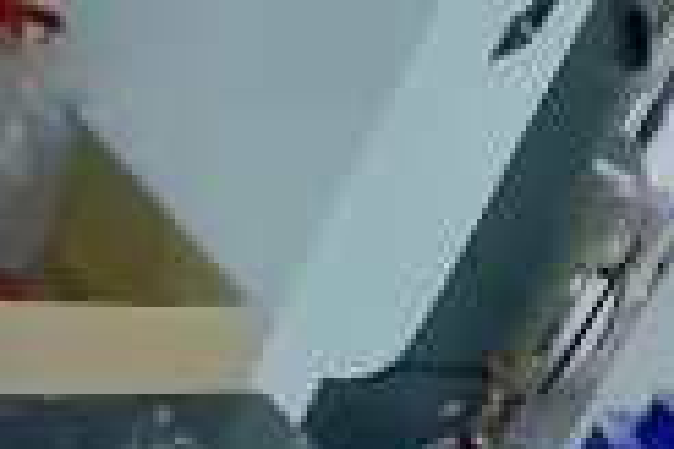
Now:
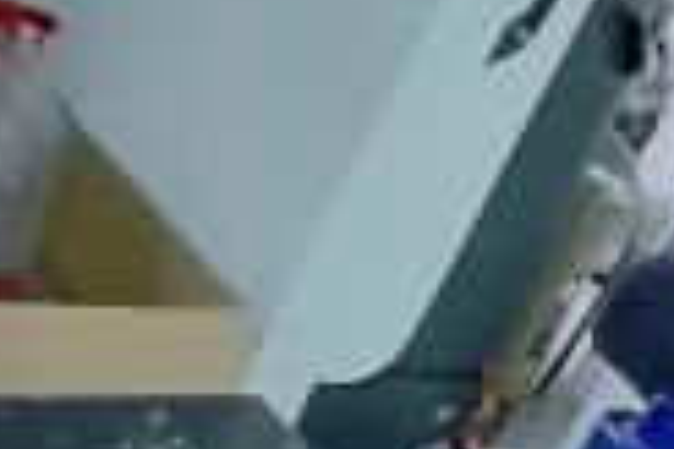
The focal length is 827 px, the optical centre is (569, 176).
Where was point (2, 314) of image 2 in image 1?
[8, 313]
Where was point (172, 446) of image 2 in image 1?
[177, 444]
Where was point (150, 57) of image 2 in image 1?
[155, 55]
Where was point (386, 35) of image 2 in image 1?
[390, 32]
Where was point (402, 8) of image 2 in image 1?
[406, 5]
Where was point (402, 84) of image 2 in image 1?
[407, 81]
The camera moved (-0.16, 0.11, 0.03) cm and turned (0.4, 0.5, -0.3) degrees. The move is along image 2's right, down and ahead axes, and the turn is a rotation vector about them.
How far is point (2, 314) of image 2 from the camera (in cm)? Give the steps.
Same point in image 1: (8, 313)
Lens distortion: too large to triangulate
Estimated depth ≈ 48.5 cm
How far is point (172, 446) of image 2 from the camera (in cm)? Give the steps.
Same point in image 1: (177, 444)
Lens distortion: too large to triangulate
Estimated depth ≈ 31.9 cm
